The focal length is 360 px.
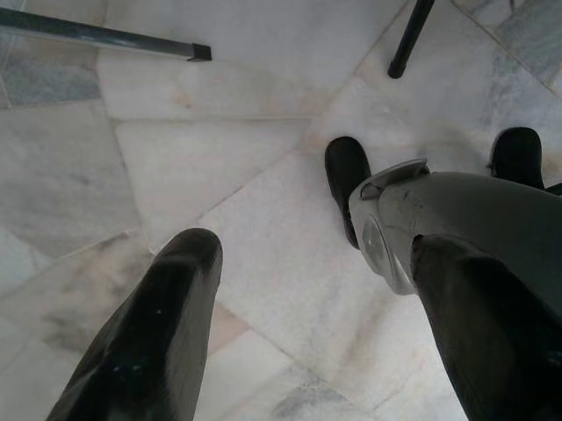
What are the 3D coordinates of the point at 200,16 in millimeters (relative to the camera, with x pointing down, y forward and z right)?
(-319, 581, -137)

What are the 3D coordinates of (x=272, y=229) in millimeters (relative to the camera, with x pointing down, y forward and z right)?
(34, 647, -21)

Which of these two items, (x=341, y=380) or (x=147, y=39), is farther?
(x=341, y=380)

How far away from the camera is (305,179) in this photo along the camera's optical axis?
0.627 m

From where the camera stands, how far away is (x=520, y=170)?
0.560 m

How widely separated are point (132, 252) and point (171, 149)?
0.211m

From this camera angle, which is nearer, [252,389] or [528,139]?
[528,139]

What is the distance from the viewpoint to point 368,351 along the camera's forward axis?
0.682 m

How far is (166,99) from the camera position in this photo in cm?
61.2

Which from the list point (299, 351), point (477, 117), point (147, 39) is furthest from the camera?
point (299, 351)

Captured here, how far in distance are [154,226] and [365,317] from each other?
426 mm

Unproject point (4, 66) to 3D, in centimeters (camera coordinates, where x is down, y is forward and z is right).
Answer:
(-24.9, 61.1, -48.2)

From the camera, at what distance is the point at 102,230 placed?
0.666 meters

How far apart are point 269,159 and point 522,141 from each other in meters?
0.412

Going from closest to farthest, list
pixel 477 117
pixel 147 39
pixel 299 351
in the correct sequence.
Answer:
pixel 147 39
pixel 477 117
pixel 299 351

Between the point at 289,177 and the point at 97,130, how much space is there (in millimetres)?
349

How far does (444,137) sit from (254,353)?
532 millimetres

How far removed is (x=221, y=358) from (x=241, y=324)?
0.086m

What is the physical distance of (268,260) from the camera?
659 mm

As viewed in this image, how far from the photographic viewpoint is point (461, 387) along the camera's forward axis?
77 millimetres

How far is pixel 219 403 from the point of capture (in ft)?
2.400

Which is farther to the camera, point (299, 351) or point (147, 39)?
point (299, 351)

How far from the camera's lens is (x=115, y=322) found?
6.1 centimetres
